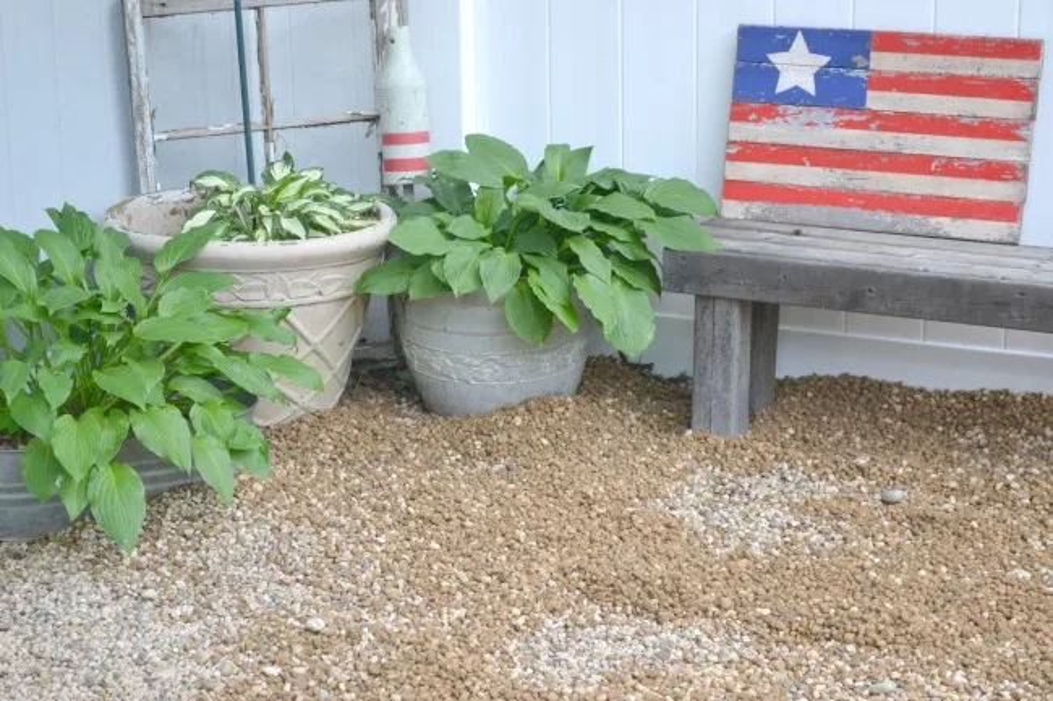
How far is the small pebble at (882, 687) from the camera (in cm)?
283.4
